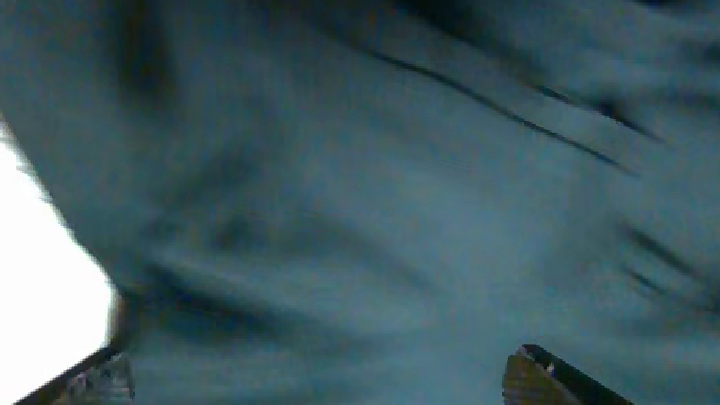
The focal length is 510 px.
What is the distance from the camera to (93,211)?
0.166m

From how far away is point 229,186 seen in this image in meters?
0.180

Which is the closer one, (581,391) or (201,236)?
(581,391)

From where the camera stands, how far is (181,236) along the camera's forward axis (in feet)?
0.588

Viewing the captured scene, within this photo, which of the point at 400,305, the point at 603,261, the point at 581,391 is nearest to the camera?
the point at 581,391

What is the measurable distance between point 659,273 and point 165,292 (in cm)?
22.9

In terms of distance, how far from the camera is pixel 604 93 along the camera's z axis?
0.212 meters

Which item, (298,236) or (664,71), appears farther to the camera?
(664,71)

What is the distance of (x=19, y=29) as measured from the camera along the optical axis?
0.143m

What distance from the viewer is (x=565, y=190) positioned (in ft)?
0.728

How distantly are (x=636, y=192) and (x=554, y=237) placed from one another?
0.044m

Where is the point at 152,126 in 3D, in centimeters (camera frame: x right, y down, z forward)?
(-6.9, -2.5, 16.4)

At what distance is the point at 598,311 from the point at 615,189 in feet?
0.203

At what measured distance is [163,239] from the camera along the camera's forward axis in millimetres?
178

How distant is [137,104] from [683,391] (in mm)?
313

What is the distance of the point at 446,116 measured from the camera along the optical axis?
0.191 metres

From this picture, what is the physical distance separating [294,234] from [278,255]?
1.0 centimetres

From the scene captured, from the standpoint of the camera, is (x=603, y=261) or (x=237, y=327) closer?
(x=237, y=327)

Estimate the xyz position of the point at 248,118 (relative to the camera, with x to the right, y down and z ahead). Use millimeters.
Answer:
(-39, -29, 174)

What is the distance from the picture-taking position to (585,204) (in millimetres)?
229

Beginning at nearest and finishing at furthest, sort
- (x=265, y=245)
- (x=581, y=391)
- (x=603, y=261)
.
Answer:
(x=581, y=391), (x=265, y=245), (x=603, y=261)

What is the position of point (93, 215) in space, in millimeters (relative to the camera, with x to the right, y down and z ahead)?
(-91, 5, 167)

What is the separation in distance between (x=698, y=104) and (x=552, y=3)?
0.093 metres
